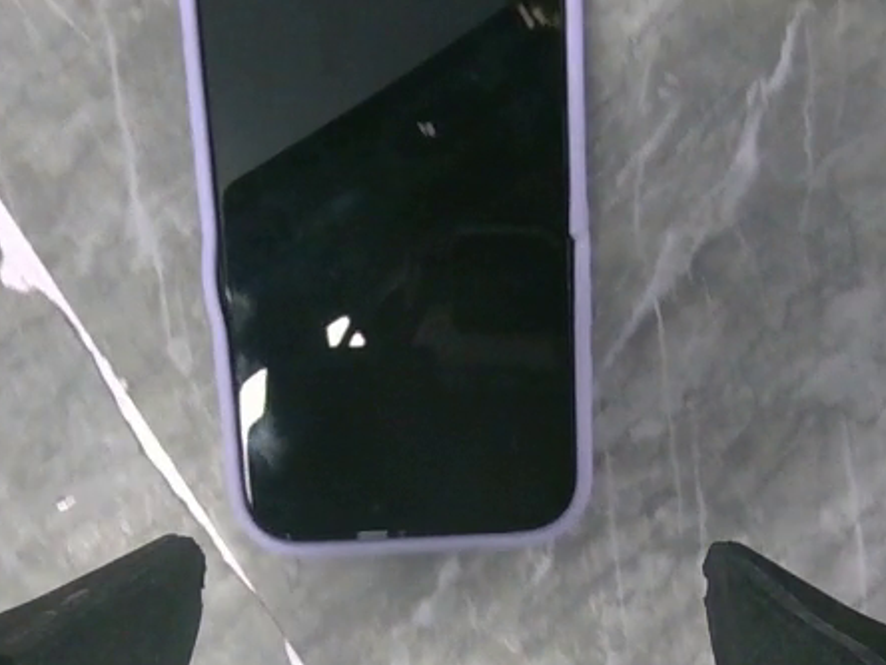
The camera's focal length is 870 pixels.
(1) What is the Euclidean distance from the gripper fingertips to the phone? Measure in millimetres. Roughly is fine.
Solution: 62 mm
